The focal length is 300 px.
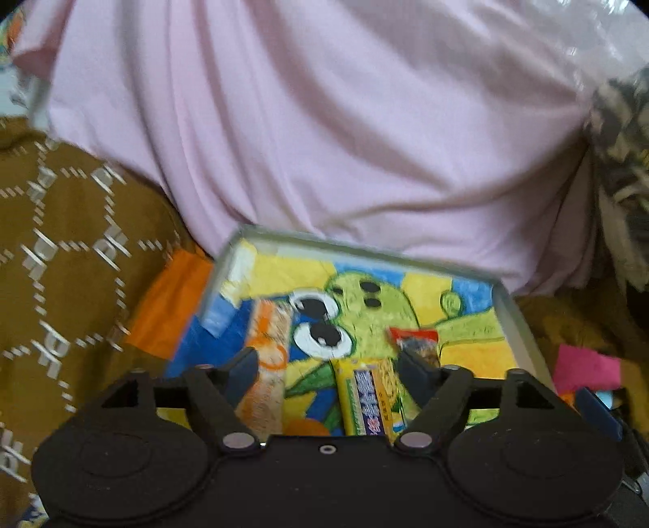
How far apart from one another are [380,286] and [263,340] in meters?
0.169

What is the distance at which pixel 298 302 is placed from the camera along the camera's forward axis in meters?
0.309

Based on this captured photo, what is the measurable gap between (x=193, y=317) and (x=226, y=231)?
130 mm

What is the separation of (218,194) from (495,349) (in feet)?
1.187

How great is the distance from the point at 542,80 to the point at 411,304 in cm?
37.0

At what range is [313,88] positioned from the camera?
0.892 feet

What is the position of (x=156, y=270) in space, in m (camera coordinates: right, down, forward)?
(-0.160, -0.009, 0.252)

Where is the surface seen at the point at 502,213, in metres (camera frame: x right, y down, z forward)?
(0.240, -0.092, 0.362)

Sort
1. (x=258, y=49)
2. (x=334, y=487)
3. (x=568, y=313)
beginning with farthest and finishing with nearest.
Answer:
(x=568, y=313)
(x=258, y=49)
(x=334, y=487)

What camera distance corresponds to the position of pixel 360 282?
1.140 ft

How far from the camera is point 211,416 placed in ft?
0.225

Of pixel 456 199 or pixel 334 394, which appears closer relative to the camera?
pixel 334 394

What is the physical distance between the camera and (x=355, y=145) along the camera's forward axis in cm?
30.2

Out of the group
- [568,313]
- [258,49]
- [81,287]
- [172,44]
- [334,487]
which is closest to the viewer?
[334,487]

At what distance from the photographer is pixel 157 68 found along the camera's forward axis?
0.214m

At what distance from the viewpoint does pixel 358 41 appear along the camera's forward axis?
0.835 ft

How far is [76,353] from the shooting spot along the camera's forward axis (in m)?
0.160

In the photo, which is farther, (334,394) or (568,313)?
(568,313)

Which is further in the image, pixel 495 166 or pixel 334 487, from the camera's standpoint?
pixel 495 166

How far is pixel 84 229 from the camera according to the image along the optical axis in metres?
0.183

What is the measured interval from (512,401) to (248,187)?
30.3 centimetres

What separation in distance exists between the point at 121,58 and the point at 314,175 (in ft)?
0.904

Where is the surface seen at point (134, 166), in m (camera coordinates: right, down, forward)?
(-0.209, -0.122, 0.264)
